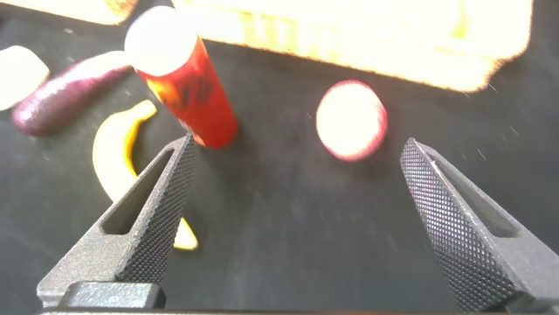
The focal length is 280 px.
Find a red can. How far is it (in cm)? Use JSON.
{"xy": [163, 45], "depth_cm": 20.4}
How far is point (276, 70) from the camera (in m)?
0.37
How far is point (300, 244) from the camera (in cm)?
29.1
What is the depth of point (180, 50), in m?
0.20
